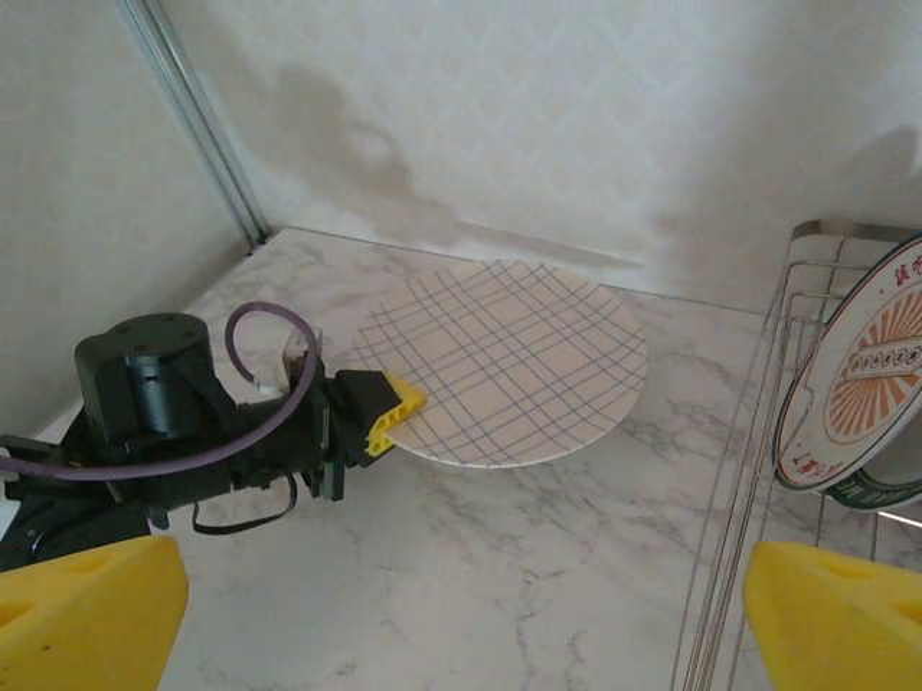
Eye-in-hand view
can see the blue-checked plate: Yep.
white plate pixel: (865,380)
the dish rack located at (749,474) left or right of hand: Right.
